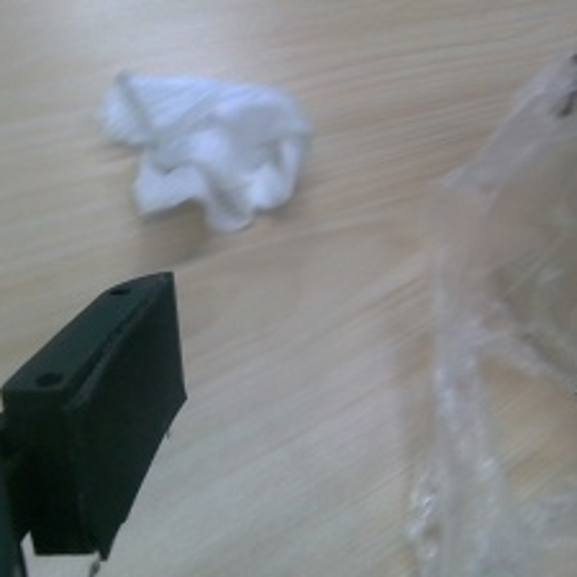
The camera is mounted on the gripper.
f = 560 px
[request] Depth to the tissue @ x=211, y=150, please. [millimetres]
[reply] The distance between the lens and the tissue @ x=211, y=150 is 221 mm.
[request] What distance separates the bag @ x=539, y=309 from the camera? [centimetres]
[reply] The range from the camera to the bag @ x=539, y=309 is 21.6 cm.
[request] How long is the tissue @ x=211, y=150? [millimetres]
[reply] Measured along its longest side, the tissue @ x=211, y=150 is about 89 mm.
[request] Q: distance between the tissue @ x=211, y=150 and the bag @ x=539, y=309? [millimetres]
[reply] As the crow flies, the tissue @ x=211, y=150 to the bag @ x=539, y=309 is 143 mm.
